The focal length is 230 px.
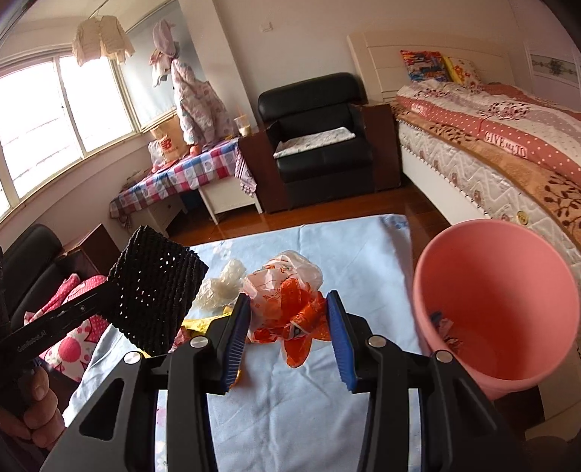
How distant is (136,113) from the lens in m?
1.826

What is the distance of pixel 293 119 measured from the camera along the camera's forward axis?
5.227ft

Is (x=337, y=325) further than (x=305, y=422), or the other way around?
(x=305, y=422)

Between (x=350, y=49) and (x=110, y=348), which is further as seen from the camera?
(x=350, y=49)

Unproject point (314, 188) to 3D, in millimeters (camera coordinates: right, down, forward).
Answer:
(143, -285, 1385)

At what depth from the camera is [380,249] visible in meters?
0.293

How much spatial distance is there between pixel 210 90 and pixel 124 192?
1.093 meters

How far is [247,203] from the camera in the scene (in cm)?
159.5

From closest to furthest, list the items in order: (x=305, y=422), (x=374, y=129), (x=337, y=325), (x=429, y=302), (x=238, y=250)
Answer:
(x=337, y=325), (x=305, y=422), (x=429, y=302), (x=238, y=250), (x=374, y=129)

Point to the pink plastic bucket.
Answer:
(505, 303)

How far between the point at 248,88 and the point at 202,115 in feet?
1.723

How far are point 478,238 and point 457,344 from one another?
187 millimetres

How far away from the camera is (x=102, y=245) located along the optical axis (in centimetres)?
83.2

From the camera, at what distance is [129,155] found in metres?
1.778

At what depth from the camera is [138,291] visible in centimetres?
15.9

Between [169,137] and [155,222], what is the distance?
705mm

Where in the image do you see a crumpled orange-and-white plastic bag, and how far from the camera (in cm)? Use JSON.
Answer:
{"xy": [287, 307], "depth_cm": 11.8}

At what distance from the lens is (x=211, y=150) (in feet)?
4.715

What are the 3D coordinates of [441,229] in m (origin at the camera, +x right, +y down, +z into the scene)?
(0.739, -0.033, 0.969)
